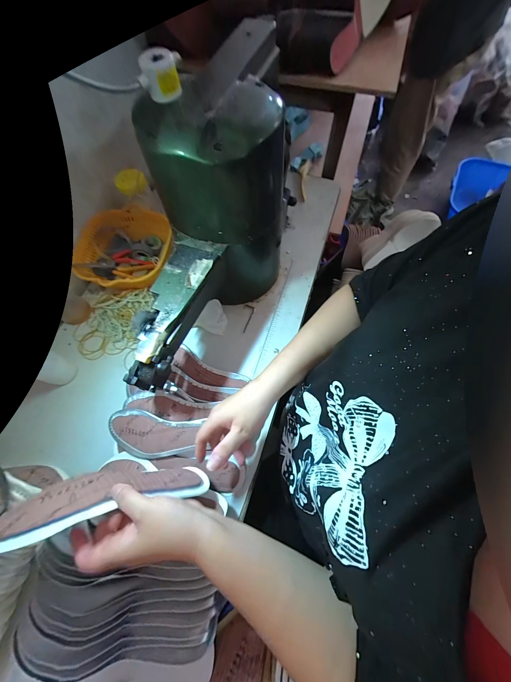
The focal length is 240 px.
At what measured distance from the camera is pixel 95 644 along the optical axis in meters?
0.298

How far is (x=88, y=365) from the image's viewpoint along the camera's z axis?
51.0cm

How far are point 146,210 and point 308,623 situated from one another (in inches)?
29.09

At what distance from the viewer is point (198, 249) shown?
1.297ft

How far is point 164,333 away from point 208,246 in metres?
0.162

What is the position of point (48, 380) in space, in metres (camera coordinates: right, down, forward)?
(-0.409, 0.077, 0.475)

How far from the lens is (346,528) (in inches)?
7.22

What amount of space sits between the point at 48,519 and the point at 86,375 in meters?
0.313

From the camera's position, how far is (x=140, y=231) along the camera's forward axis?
0.603 m

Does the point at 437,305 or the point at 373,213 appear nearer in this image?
the point at 437,305

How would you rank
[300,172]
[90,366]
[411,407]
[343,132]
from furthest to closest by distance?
[300,172] → [343,132] → [90,366] → [411,407]

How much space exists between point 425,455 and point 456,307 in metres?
0.105

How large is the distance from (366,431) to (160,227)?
616 mm

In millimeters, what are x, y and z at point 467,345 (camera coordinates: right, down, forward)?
(139, 3, 158)

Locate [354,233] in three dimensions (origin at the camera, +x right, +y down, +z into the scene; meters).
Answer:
(0.424, -0.463, 1.032)

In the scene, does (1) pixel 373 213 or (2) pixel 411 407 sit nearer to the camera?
(2) pixel 411 407

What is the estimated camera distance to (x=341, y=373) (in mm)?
234

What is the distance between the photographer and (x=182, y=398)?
0.431 meters

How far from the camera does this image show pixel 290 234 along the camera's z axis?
2.100 feet

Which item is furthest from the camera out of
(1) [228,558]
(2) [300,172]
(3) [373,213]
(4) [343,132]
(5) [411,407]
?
(3) [373,213]

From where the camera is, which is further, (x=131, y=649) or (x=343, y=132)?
(x=343, y=132)

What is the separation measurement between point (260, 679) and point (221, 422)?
325mm

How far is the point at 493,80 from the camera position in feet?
4.187
